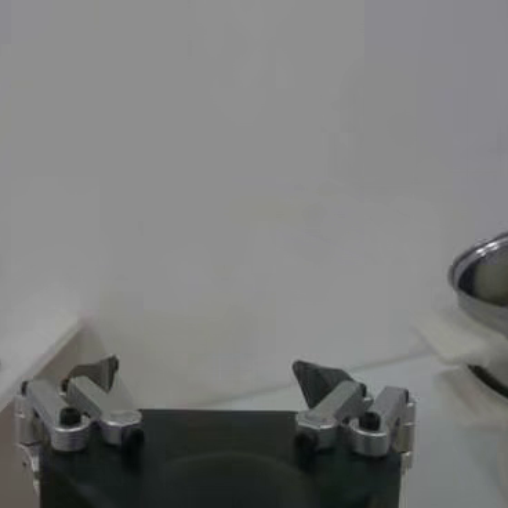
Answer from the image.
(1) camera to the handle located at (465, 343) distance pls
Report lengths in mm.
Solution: Maybe 340 millimetres.
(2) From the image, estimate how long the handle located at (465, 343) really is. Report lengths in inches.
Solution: About 2.6 inches.
